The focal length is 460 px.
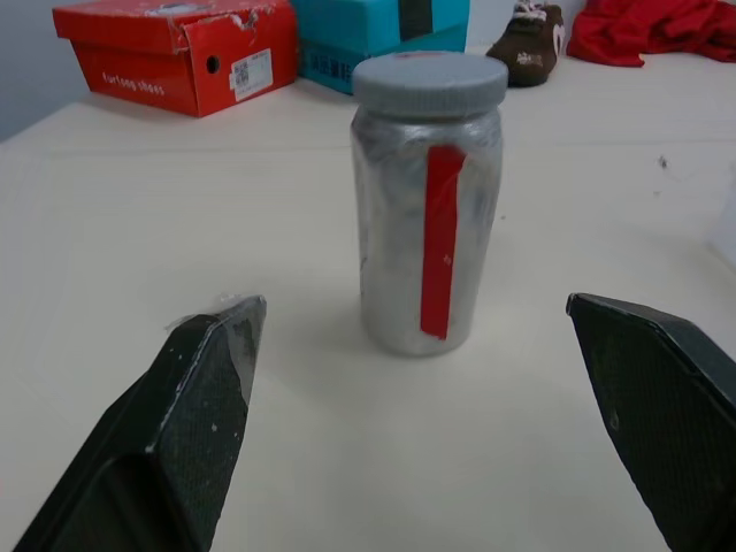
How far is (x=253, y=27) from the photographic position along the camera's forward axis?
1.654 ft

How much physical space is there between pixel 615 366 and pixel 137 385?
0.08 metres

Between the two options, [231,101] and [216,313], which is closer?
[216,313]

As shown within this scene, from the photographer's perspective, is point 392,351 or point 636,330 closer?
point 636,330

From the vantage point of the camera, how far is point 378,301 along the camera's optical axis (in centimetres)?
19.1

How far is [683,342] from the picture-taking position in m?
0.07

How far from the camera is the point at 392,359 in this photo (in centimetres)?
19.2

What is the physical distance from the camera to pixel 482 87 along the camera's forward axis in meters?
0.14

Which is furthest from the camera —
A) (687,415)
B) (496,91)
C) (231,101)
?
(231,101)

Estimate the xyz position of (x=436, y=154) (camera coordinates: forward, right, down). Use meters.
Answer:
(0.149, 0.021, -0.040)

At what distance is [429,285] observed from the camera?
0.18 meters

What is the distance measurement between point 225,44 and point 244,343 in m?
0.49

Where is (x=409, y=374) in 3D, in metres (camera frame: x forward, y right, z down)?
(0.186, 0.016, 0.041)

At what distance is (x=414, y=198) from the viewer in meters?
0.16

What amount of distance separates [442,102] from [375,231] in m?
0.05

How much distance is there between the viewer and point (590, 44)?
66.7 cm

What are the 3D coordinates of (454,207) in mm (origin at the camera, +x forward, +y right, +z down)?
(158, 29, -24)

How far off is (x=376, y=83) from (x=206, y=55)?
0.40m

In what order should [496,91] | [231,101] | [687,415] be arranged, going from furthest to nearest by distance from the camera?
[231,101] → [496,91] → [687,415]

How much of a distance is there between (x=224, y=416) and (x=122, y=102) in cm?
55.7

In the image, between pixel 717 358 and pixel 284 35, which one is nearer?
pixel 717 358

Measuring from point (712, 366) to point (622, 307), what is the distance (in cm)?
2.2

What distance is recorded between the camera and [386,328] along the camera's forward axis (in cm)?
19.4
